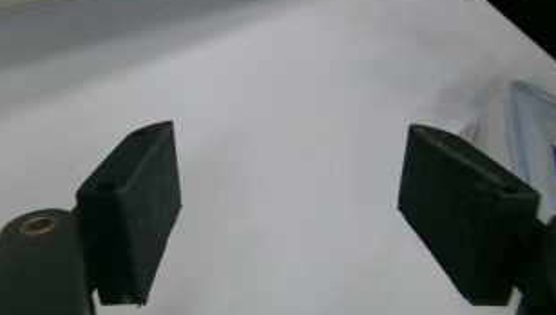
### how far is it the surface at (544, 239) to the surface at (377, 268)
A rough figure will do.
14 cm

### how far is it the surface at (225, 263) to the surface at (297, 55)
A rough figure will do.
16 cm

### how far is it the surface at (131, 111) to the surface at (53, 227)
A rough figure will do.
14 cm

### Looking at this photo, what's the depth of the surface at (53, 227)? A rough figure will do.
7 cm

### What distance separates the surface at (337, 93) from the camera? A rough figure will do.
28 cm

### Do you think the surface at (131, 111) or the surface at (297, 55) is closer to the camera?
the surface at (131, 111)

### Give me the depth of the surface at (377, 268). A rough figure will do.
21 cm

